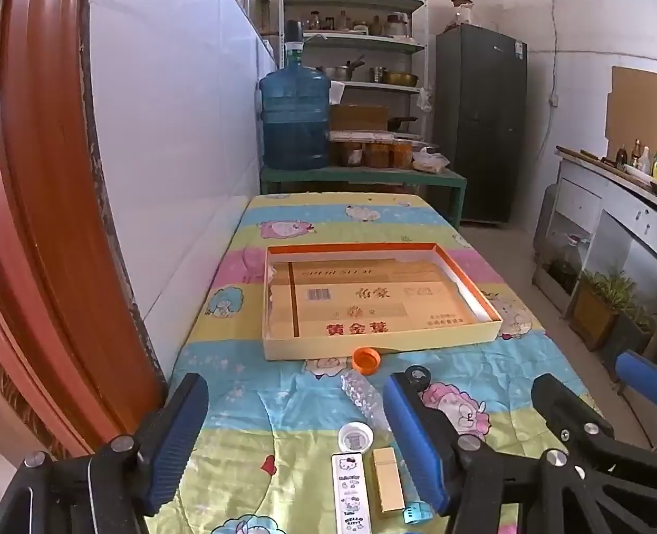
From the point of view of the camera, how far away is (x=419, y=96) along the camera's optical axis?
197.0 centimetres

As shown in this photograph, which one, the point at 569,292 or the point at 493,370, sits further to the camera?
the point at 569,292

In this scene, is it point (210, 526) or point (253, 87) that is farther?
point (253, 87)

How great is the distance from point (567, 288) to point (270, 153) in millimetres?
1538

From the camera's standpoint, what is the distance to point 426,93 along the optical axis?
1.938 m

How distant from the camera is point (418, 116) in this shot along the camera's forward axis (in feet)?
6.895

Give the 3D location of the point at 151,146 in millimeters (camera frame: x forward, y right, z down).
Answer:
(286, -181, -130)

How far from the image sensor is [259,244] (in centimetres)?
61.2

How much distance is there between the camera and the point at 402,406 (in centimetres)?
10.0

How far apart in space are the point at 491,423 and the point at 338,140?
112.6cm

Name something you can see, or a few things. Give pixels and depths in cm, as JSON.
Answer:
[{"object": "white lighter", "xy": [351, 496], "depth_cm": 20.3}, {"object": "gold lighter", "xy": [388, 480], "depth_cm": 21.1}]

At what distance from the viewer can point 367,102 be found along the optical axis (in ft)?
7.318

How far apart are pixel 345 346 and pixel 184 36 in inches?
18.11

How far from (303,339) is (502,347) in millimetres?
262

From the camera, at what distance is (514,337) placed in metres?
0.390

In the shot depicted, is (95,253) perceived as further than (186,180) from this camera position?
No

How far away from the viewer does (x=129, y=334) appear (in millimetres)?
248

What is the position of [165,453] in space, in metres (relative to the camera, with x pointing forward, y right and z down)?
(0.071, -0.044, 0.051)
